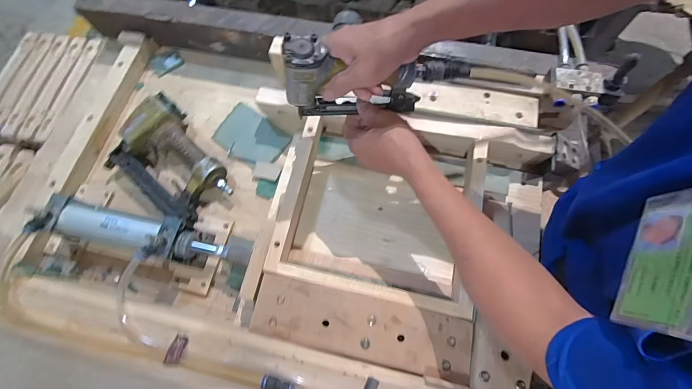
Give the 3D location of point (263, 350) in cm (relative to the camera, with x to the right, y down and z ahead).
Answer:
(-10.4, 19.6, 42.3)

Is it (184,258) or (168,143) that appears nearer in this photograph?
(184,258)

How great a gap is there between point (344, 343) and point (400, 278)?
0.130 m

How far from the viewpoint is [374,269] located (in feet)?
1.676

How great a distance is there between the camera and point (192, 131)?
632mm

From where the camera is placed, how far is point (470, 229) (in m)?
0.364

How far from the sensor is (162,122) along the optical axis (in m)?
0.584

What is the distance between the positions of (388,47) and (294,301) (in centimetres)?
33.8

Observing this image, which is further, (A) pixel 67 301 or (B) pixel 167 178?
(B) pixel 167 178

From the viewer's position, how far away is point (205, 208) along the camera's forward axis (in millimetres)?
579

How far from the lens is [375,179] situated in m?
0.567

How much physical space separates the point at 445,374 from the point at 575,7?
433 millimetres

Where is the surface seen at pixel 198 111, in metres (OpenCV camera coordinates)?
(-0.287, -0.162, 0.655)

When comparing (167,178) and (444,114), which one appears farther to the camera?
(167,178)

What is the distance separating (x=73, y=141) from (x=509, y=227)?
29.89 inches

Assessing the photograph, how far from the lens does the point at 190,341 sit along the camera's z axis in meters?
0.422

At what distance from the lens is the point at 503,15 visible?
1.165ft

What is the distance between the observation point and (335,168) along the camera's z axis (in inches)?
22.52

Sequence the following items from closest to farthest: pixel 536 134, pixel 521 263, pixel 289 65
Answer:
pixel 521 263 < pixel 289 65 < pixel 536 134

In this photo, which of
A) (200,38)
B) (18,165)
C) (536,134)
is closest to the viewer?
(536,134)

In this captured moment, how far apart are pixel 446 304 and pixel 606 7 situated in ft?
1.232

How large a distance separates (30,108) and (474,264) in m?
1.795

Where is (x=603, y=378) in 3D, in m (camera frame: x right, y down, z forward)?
(0.183, 0.131, 0.240)
